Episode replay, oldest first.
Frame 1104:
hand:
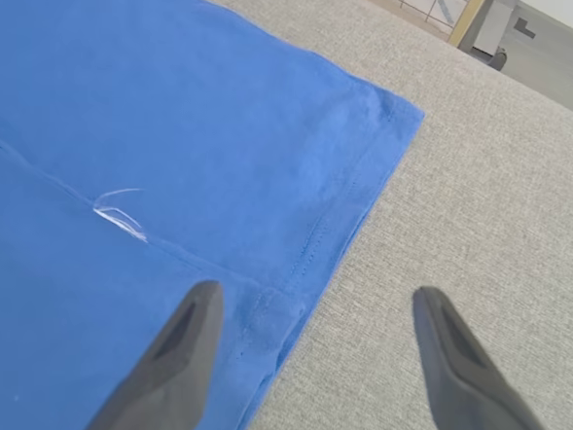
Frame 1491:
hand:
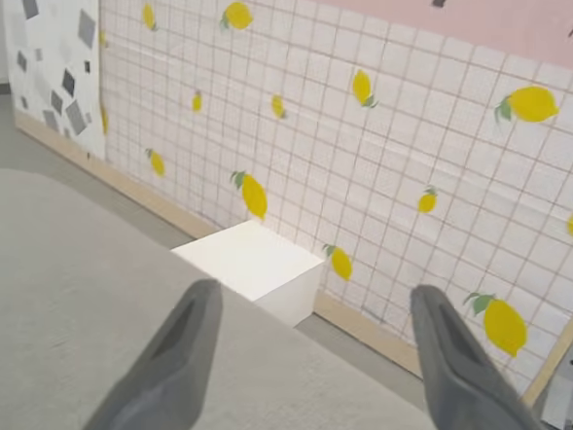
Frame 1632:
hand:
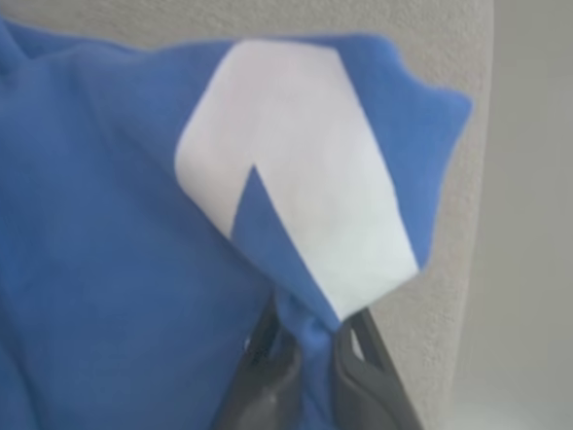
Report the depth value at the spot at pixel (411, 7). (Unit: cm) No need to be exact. 28 centimetres
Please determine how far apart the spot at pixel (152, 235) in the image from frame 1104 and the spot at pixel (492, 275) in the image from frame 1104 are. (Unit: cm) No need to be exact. 17 centimetres
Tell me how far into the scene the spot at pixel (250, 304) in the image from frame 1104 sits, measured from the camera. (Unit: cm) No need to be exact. 21 centimetres
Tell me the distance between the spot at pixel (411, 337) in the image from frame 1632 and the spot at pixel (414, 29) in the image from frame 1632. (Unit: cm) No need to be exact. 17 centimetres
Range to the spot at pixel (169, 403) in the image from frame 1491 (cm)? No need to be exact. 8 centimetres
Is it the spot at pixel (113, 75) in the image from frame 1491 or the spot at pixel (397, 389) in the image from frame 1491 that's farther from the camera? The spot at pixel (113, 75) in the image from frame 1491
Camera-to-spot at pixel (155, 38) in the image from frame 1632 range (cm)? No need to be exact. 22 centimetres
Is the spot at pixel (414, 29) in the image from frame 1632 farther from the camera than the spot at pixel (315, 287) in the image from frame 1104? Yes
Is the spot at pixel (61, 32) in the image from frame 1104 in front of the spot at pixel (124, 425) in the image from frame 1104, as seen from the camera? No
